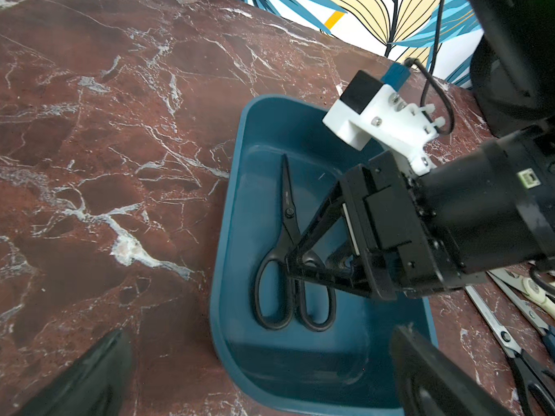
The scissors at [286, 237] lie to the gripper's right.
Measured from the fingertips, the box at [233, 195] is twelve centimetres away.
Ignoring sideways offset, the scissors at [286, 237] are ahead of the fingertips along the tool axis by sixteen centimetres.
